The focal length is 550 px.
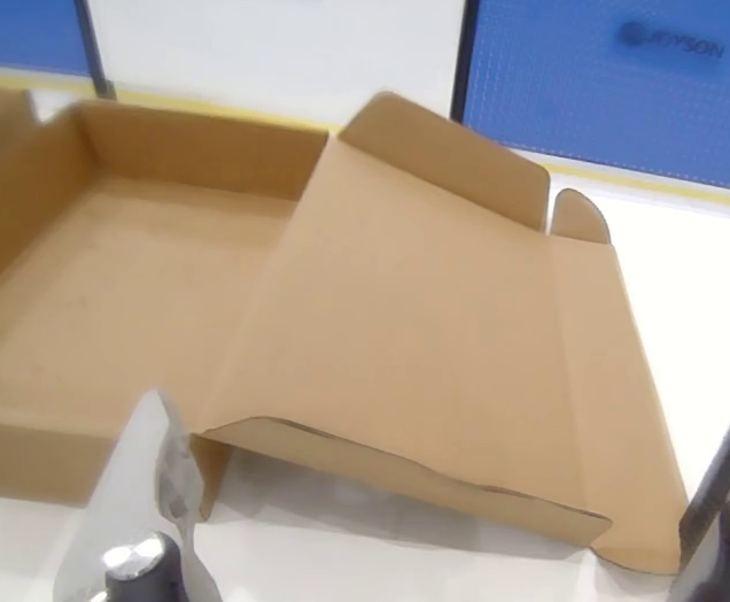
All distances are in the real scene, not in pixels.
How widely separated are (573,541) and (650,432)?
11.4cm

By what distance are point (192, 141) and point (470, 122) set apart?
1.988m

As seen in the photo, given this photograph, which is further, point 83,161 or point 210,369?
point 83,161

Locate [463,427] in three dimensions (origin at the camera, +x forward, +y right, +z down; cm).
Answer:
(29.5, 5.1, 7.0)

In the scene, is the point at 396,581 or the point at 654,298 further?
the point at 654,298

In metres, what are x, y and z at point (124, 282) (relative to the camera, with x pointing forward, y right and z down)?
(0.431, -0.171, -0.011)

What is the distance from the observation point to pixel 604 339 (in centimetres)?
39.1

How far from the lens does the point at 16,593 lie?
0.852 ft

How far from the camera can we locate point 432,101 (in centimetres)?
231.1

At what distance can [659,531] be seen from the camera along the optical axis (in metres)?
0.273

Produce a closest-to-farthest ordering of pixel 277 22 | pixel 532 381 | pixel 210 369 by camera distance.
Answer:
pixel 532 381 < pixel 210 369 < pixel 277 22

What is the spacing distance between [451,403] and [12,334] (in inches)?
11.17

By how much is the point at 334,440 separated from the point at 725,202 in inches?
104.86

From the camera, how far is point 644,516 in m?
0.279

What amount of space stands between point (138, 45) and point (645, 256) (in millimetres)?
2495

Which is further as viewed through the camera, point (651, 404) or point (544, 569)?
point (651, 404)

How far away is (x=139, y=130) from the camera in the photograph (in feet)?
1.686

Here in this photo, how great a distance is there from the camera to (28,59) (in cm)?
261.9

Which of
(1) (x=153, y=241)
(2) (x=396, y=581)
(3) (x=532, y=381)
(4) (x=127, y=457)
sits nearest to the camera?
(4) (x=127, y=457)

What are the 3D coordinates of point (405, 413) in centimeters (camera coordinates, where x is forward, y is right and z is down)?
(29.1, 1.9, 6.0)

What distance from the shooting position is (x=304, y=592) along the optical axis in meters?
0.257

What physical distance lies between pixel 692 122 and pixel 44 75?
8.906ft

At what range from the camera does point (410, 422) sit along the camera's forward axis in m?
0.288
